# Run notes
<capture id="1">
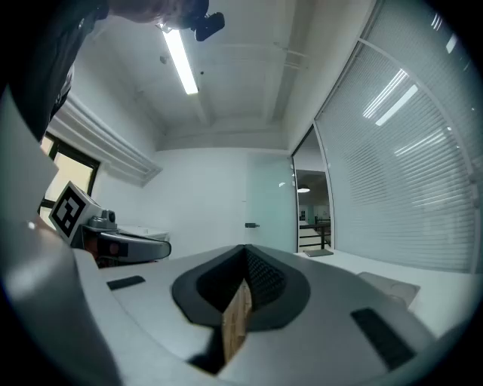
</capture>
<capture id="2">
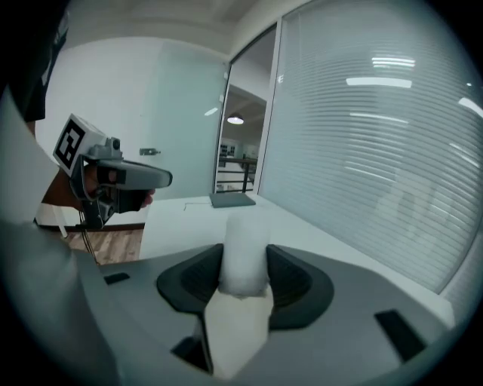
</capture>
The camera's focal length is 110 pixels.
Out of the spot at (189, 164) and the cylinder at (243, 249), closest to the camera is the cylinder at (243, 249).
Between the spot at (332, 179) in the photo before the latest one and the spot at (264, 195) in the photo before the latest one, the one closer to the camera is the spot at (332, 179) in the photo before the latest one.
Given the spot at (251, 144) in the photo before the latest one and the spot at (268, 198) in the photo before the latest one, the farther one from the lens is the spot at (251, 144) in the photo before the latest one.
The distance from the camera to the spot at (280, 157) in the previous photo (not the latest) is 2.06 m.
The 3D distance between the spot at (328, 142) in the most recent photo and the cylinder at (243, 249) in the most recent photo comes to 0.52 m.
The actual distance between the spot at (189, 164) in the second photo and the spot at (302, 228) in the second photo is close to 1.30 m.
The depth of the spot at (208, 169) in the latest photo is 1.40 m.
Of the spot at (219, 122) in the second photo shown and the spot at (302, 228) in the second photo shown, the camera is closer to the spot at (302, 228) in the second photo shown.
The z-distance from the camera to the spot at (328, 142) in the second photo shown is 0.39 m.
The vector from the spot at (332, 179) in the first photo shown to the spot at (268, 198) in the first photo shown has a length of 1.04 m.
